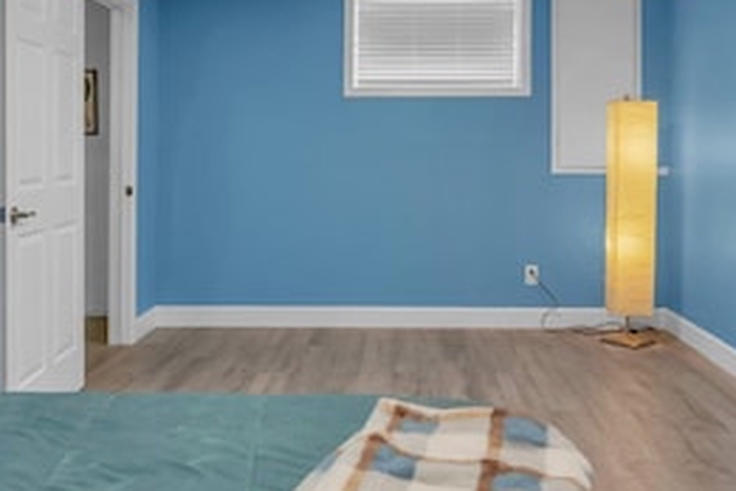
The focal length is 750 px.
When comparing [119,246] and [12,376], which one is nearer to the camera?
[12,376]

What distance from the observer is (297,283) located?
5.65m

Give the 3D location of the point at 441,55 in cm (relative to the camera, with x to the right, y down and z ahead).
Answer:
(56, -145, 547)

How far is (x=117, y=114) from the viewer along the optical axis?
198 inches

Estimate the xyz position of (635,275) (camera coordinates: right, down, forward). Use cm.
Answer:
(181, 17, 506)

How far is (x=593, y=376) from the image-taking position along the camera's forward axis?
438cm

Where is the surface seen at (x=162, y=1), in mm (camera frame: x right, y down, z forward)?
(-1538, -1850, 5465)

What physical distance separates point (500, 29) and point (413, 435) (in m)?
4.38

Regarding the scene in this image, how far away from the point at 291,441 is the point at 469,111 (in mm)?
4189

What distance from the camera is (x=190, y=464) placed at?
1521 millimetres

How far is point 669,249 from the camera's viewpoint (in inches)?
211

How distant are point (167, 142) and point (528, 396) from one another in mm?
3223

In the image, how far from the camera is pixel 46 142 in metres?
3.67

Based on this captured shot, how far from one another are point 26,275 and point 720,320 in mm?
3912

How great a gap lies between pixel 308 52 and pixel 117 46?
1.35m

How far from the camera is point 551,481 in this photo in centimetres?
140

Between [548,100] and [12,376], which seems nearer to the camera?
[12,376]

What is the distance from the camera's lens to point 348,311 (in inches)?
222

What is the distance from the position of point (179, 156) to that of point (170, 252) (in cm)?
72

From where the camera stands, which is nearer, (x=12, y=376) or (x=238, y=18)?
(x=12, y=376)

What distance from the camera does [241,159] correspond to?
5568 millimetres
